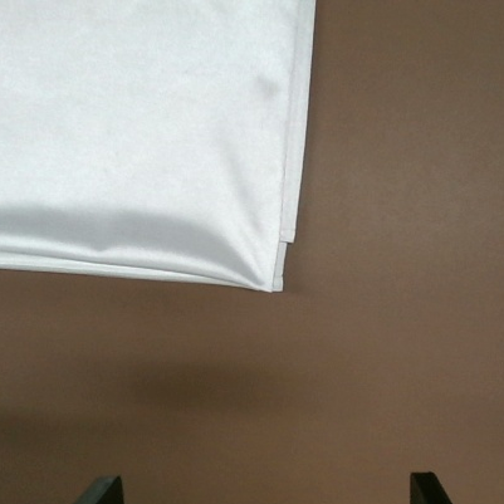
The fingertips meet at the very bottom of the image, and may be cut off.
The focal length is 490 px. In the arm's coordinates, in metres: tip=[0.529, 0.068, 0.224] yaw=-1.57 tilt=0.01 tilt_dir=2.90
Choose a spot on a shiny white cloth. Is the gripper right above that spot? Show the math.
Shiny white cloth: pixel (94, 137)
Spot straight below the gripper: (284, 343)
Offset right in the image ≈ -0.139 m
Offset up in the image ≈ 0.159 m
Image right, in the arm's axes = (cos(yaw), sin(yaw)) = (cos(-1.57), sin(-1.57)) = (0.001, -1.000)
Image up, in the arm's axes = (-sin(yaw), cos(yaw)) = (1.000, 0.001)
Move = offset right × image right + offset up × image up = -0.139 × (0.001, -1.000) + 0.159 × (1.000, 0.001) = (0.159, 0.139) m
Target = tip + move = (0.529, 0.068) + (0.159, 0.139) = (0.688, 0.207) m
Length of the move = √(0.159² + 0.139²) = 0.211 m
Lined up (within 0.02 m)? 0.211 ≥ 0.02, so no
